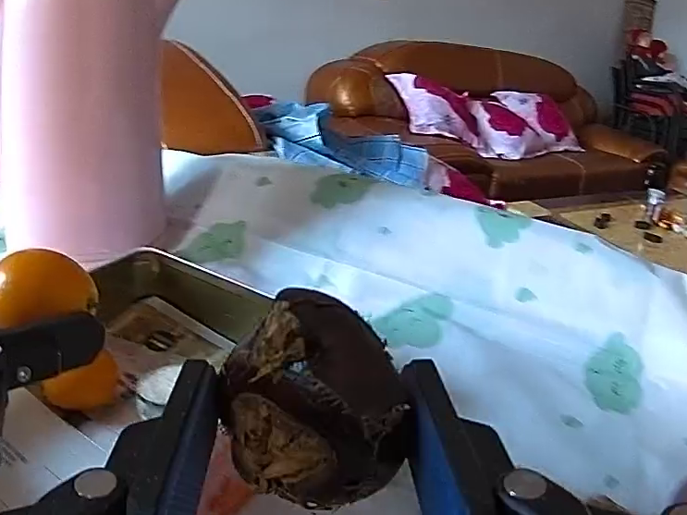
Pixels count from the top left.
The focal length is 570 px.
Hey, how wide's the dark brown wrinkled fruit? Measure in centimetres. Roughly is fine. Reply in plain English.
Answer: Close to 4 centimeters.
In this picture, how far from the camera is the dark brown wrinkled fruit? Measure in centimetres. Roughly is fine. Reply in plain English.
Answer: 10 centimeters.
